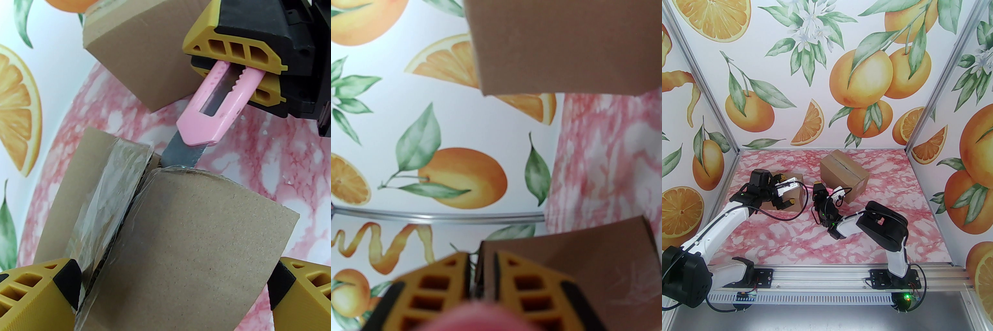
The surface at (x=19, y=125) sits 39.2 centimetres from the camera.
The pink utility knife @ (x=210, y=106) sits 10.3 centimetres from the camera.
The larger box @ (x=153, y=54) sits 23.1 centimetres from the camera.
The surface at (x=185, y=273) sits 8.0 centimetres from the camera.
The surface at (x=225, y=49) sits 9.7 centimetres from the camera.
The surface at (x=144, y=315) sits 7.9 centimetres from the camera.
The distance separating the larger box @ (x=153, y=54) and the pink utility knife @ (x=210, y=106) is roughly 16.8 centimetres.
